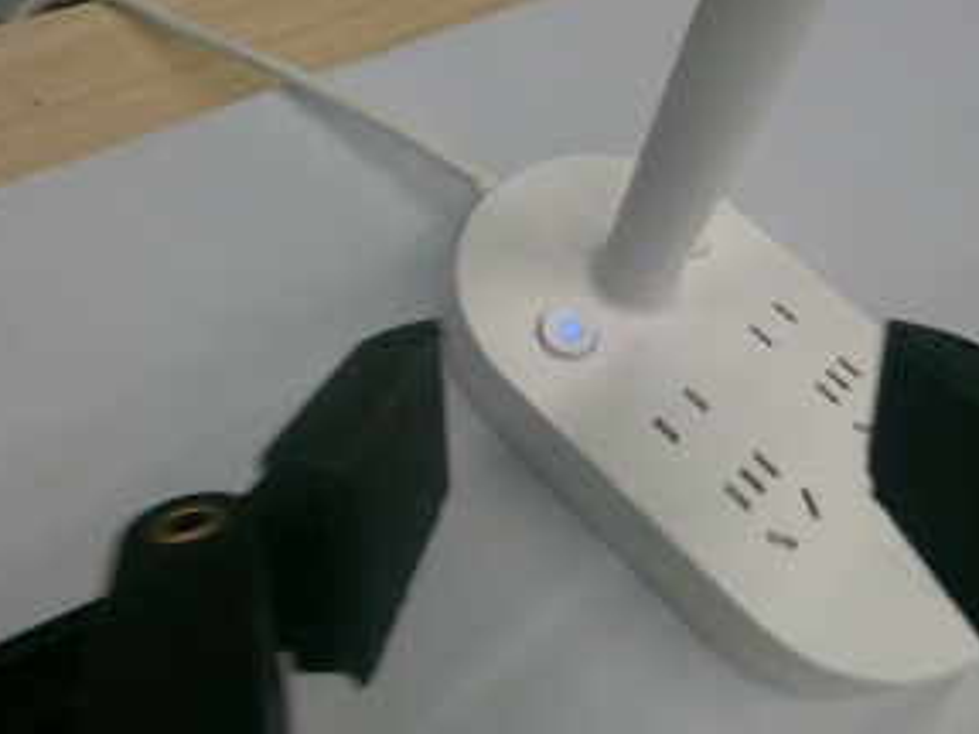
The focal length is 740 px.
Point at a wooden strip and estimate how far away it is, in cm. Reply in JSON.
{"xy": [209, 46], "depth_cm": 27.7}
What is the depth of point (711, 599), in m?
0.176
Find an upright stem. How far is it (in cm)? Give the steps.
Pixel: (714, 104)
Opposite edges: (673, 73), (764, 120)
Size in the image = √((764 − 673)² + (120 − 73)²) = 102 px
Physical size ≈ 2.1 cm
Depth = focal length × physical size ÷ size in the image = 740 × 2.1 ÷ 102 = 15.2 cm
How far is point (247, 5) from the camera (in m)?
0.311
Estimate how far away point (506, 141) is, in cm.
27.4
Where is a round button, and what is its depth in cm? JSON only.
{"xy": [564, 332], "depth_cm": 19.5}
